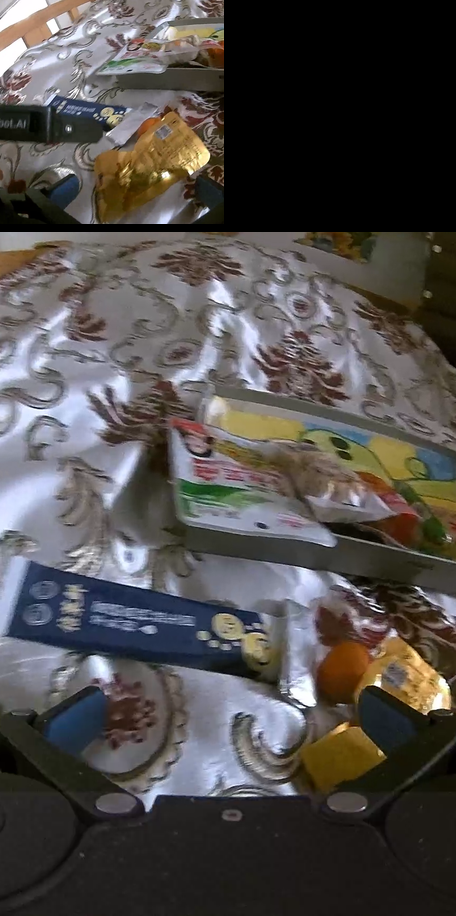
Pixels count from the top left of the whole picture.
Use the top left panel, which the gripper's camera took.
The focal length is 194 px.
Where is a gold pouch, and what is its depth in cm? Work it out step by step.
Pixel: (147, 165)
Endpoints: (95, 195), (196, 134)
Span in pixels = √((196 − 95)² + (195 − 134)²) = 118 px
True span ≈ 10.0 cm
Distance = focal length × true span ÷ span in pixels = 194 × 10.0 ÷ 118 = 16.4 cm
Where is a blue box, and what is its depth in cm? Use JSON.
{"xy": [92, 112], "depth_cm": 24.4}
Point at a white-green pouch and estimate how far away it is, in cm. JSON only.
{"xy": [134, 63], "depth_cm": 25.6}
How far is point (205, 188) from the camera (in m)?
0.108
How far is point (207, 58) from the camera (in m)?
0.209
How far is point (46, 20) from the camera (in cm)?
53.5
